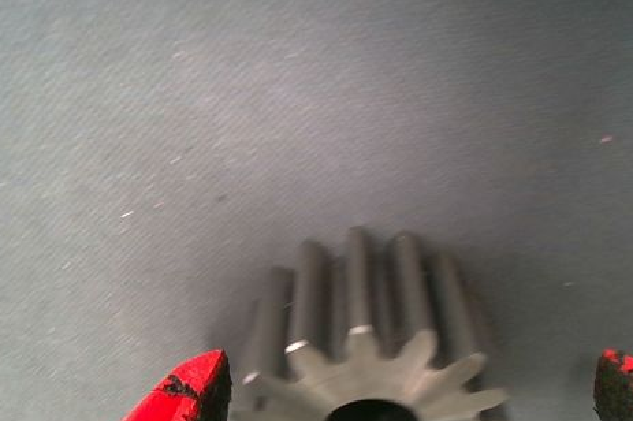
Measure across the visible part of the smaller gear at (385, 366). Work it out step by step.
True size ≈ 3.4 cm
Edge pixels: (247, 359), (481, 372)
Size in the image = sqrt((481 - 247)^2 + (372 - 359)^2) = 234 px
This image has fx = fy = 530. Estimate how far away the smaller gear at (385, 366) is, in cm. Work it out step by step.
Distance from the camera = focal length * true size / size in the image = 530 * 3.4 / 234 = 7.7 cm
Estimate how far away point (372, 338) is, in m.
0.073
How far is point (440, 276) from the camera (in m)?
0.089
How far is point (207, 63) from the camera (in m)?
0.076
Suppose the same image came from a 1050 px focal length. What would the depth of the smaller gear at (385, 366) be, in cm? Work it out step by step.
Distance from the camera = focal length * true size / size in the image = 1050 * 3.4 / 234 = 15.3 cm
